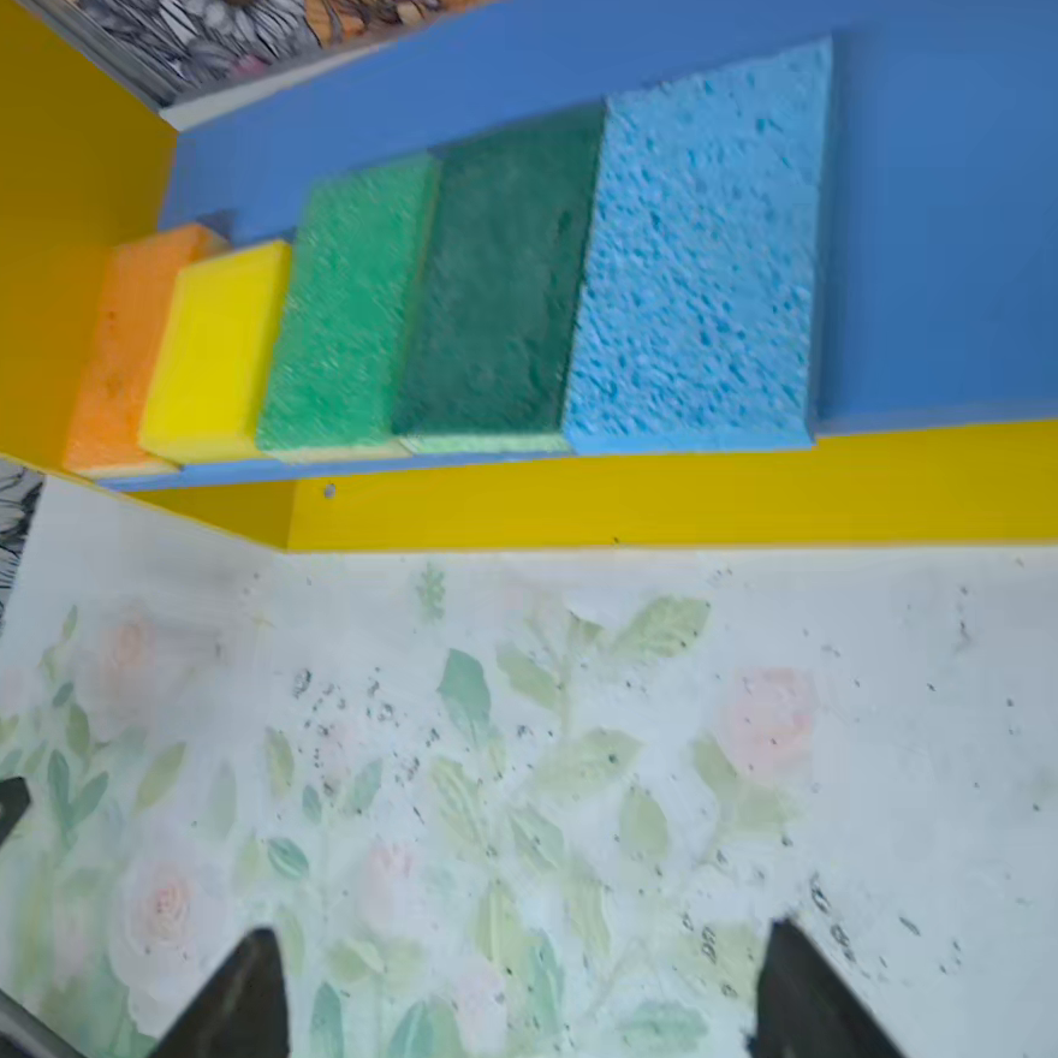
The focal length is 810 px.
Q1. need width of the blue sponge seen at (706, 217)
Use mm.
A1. 74 millimeters, roughly.

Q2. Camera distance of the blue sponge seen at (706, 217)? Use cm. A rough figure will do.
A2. It's 25 centimeters away.

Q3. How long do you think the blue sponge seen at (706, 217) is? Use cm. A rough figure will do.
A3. 12 centimeters, roughly.

